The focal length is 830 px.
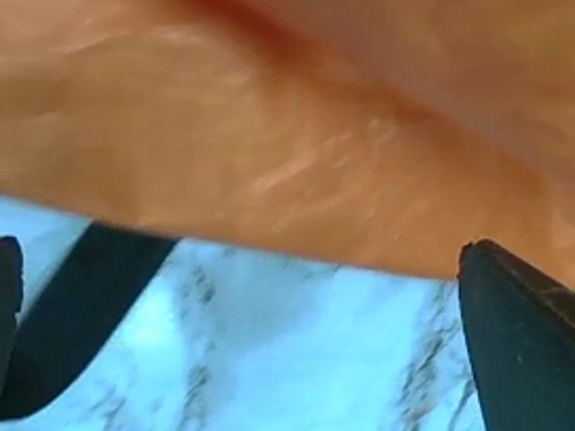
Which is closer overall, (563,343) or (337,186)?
(563,343)

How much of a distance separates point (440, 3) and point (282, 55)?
0.193 ft

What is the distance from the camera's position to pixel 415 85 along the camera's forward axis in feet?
0.551

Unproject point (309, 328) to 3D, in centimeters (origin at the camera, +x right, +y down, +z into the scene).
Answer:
(0.7, 3.6, 26.8)

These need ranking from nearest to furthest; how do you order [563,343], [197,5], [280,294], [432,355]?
1. [563,343]
2. [197,5]
3. [280,294]
4. [432,355]

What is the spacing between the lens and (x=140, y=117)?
0.639ft

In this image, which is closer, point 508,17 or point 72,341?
point 508,17

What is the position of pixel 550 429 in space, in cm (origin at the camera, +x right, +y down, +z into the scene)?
(3.3, 2.7, 10.6)

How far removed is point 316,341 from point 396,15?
0.466ft

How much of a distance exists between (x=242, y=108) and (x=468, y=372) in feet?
0.463

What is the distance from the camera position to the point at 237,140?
206mm

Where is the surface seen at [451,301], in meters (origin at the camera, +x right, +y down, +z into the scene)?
(0.054, 0.028, 0.277)

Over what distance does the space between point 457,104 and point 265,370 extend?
0.431ft

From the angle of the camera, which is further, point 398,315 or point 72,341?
point 398,315

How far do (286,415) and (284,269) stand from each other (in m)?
0.055

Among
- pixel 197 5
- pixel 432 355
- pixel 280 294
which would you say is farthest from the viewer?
pixel 432 355

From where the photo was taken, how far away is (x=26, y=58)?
17.5 cm

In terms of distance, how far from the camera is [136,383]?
261mm

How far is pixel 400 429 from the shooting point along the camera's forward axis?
295 millimetres

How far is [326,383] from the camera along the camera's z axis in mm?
279

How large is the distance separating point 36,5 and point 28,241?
0.082 meters

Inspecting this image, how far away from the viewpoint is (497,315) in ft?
0.423

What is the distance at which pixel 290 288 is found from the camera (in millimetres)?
260
